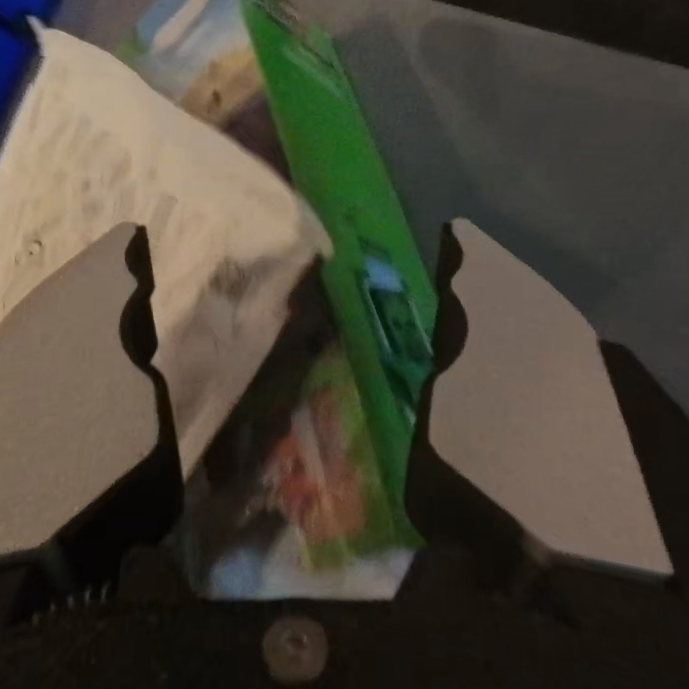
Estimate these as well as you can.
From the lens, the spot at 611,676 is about 2.2 inches away.
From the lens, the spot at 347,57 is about 11.4 inches away.
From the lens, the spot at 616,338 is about 8.2 inches away.
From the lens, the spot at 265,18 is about 8.4 inches away.
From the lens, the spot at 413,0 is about 10.5 inches away.
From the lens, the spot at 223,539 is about 8.3 inches away.
